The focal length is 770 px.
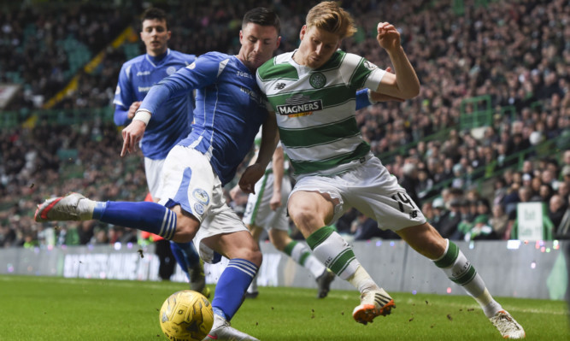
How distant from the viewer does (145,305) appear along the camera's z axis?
8.67 metres

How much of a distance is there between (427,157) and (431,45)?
6.54 meters

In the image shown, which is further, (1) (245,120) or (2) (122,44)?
(2) (122,44)

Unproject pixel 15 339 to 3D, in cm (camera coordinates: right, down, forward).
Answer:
(-180, 113, 513)

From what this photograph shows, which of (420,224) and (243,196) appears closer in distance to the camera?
(420,224)

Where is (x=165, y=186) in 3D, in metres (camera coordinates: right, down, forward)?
(-0.75, 0.10, 4.79)

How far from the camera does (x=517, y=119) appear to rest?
15.2m

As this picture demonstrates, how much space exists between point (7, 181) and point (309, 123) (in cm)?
2652

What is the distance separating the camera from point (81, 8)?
3706 centimetres

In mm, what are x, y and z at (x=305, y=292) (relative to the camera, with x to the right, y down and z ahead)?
(293, 1747, 10984)

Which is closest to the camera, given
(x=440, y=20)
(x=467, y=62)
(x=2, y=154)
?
(x=467, y=62)

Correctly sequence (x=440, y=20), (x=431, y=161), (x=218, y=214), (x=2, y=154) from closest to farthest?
1. (x=218, y=214)
2. (x=431, y=161)
3. (x=440, y=20)
4. (x=2, y=154)

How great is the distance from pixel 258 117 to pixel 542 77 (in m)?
11.8

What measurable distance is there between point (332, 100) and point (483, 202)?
7.68 metres

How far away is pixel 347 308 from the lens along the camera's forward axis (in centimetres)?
814

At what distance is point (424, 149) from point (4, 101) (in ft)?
76.1

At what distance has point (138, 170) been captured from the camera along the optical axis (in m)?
25.0

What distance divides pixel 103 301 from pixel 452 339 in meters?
5.39

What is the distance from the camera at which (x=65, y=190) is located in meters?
26.8

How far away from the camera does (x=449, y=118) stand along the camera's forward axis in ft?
55.3

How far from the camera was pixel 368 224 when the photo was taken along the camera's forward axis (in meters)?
12.9

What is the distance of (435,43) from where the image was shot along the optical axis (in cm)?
2111

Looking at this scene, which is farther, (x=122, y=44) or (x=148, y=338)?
(x=122, y=44)
